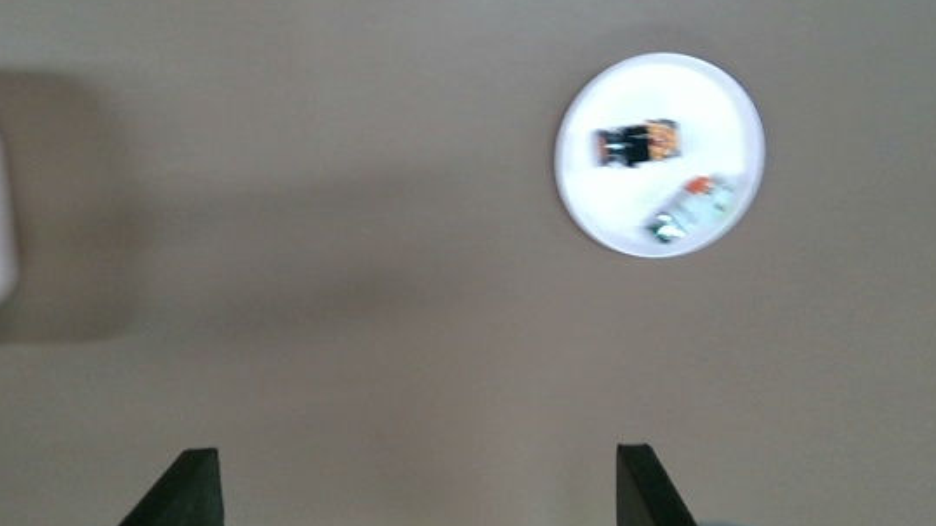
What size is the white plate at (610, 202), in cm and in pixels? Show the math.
Actual size ≈ 18.9 cm
Edges: (556, 155), (763, 155)
Size in pixels = 763 - 556 = 207 px
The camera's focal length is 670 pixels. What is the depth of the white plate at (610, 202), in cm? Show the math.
Distance = focal length × actual size / size in pixels = 670 × 18.9 / 207 = 61.2 cm
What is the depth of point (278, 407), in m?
0.666
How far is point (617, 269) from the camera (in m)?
0.644
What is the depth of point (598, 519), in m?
0.701
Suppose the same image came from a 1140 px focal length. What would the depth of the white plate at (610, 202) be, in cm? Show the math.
Distance = focal length × actual size / size in pixels = 1140 × 18.9 / 207 = 104.1 cm
